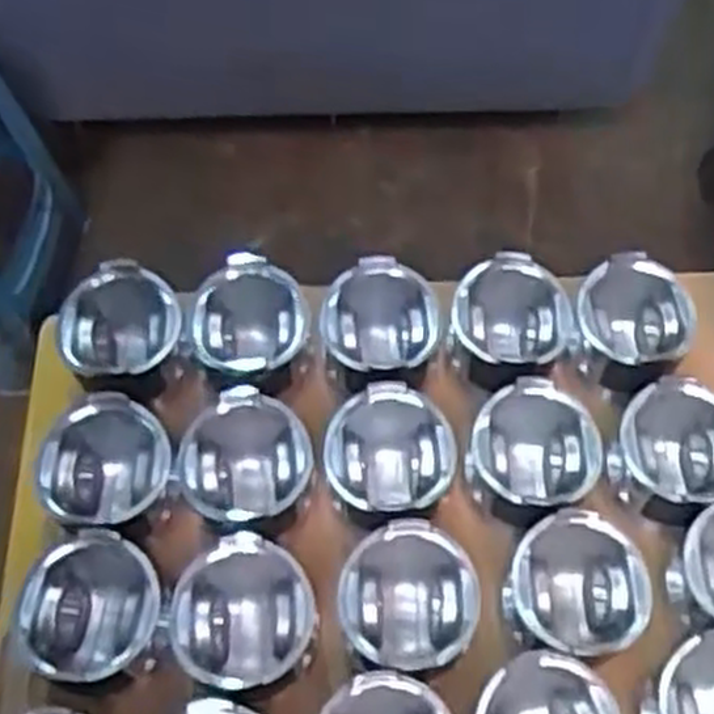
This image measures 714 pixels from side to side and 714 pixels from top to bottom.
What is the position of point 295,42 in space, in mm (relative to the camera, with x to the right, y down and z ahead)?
(-88, -450, 1441)

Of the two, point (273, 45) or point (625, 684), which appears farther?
point (273, 45)

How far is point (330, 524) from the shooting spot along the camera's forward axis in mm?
696

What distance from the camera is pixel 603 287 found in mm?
716

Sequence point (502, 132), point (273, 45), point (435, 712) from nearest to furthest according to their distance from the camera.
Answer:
point (435, 712), point (273, 45), point (502, 132)

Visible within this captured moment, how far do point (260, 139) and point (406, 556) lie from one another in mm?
1319

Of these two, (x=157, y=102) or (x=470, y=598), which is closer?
(x=470, y=598)

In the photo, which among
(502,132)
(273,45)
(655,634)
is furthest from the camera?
(502,132)

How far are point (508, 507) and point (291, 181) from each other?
51.80 inches

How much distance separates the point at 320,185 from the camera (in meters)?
1.897

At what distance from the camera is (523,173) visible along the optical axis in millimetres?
1916

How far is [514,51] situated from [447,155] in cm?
41.9

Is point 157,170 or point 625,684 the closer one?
point 625,684

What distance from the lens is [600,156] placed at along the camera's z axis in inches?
74.29

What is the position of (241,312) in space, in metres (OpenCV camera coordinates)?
(-0.081, -0.032, 0.727)

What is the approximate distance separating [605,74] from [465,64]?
20.9cm

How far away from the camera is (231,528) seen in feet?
2.039

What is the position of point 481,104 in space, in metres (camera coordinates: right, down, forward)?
(0.194, -0.394, 1.568)

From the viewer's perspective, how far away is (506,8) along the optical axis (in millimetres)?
1405

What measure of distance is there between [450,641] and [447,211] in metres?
1.396

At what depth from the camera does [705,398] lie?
26.52 inches

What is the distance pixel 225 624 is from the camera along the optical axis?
64.9cm

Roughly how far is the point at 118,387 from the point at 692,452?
381 mm
